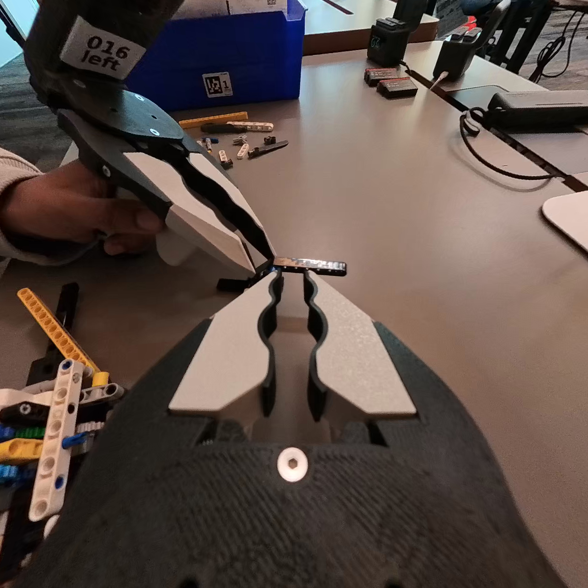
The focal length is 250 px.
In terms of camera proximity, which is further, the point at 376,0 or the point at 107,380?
the point at 376,0

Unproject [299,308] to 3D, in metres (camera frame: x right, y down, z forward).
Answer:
(0.004, 0.012, 0.198)

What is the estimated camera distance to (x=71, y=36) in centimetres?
13.3

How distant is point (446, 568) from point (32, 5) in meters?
6.332

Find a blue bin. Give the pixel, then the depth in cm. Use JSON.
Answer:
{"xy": [222, 54], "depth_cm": 35.6}

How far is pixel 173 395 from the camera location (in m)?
0.067

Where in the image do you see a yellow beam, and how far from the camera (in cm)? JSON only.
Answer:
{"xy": [50, 327], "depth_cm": 16.8}

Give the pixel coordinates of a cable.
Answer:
(491, 166)

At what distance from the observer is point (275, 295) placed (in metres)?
0.121

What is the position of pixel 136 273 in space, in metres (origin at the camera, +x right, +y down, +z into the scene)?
(-0.142, -0.018, 0.223)

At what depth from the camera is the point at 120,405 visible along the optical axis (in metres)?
0.064

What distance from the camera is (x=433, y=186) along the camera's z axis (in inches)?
11.00

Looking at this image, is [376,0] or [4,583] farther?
[376,0]

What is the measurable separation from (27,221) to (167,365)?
20.2 centimetres

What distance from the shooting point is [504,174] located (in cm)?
27.5

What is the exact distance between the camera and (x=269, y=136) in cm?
35.5

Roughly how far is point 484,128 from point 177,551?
1.699 ft

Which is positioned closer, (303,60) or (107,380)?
(107,380)

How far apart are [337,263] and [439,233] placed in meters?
0.139

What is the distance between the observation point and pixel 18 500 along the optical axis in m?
0.106
